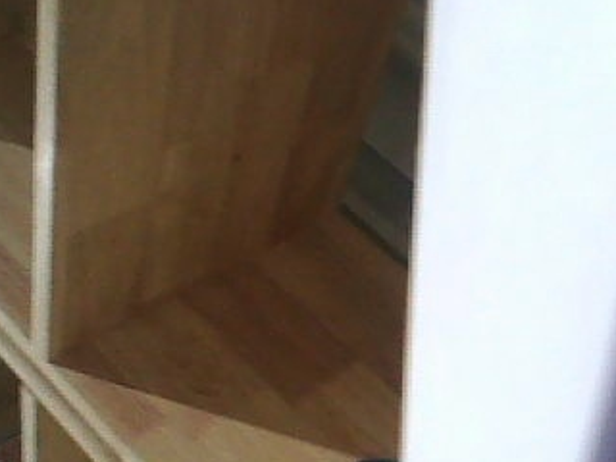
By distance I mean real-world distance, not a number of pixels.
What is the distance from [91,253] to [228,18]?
0.172 m

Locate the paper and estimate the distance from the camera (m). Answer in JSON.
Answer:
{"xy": [601, 245], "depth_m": 0.056}

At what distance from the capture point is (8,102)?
0.826 m

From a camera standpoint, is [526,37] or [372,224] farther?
[372,224]

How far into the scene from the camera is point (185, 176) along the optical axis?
63.3 centimetres

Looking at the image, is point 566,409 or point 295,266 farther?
point 295,266

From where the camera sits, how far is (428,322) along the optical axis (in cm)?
7.9

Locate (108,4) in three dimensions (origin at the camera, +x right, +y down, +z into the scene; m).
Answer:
(-0.098, -0.112, 0.499)

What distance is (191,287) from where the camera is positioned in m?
0.720

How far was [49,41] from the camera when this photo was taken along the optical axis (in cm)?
49.4

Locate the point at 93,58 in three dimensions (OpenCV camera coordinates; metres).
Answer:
(-0.109, -0.088, 0.515)

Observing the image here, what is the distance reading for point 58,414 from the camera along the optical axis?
65.9cm

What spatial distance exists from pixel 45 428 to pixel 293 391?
0.187 meters

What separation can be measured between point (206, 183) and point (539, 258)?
0.597 m

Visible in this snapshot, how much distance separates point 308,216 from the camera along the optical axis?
775 mm

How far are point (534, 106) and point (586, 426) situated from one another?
0.069ft

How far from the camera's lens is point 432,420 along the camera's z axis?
79mm

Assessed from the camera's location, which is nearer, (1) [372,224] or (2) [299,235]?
(2) [299,235]
